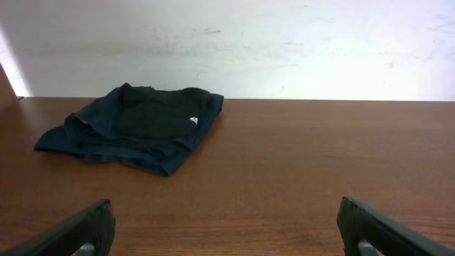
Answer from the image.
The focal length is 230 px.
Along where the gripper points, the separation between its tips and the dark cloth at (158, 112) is 33.1 cm.
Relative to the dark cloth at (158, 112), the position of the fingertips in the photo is lower.
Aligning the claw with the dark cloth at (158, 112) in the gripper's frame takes 13.0 cm to the left and 9.2 cm down.
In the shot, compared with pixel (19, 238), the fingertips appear higher.
